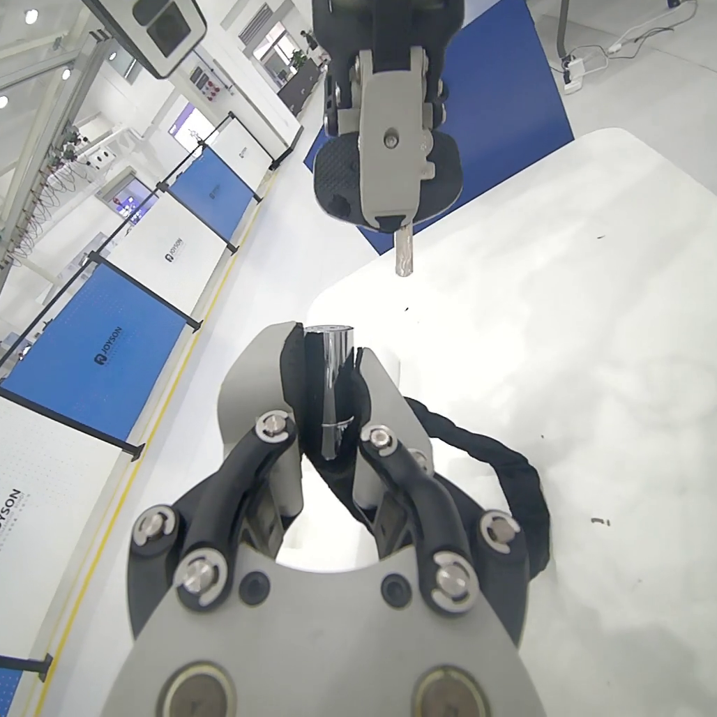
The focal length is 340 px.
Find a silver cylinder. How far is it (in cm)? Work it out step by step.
Location: (329, 344)
Opposite edges: (327, 461), (330, 326)
Size in pixels = √((330 - 327)² + (461 - 326)²) = 135 px
True size ≈ 4.5 cm
Depth = focal length × true size / size in pixels = 340 × 4.5 / 135 = 11.3 cm
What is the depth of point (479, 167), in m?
0.572
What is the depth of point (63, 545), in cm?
216.0
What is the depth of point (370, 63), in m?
0.103
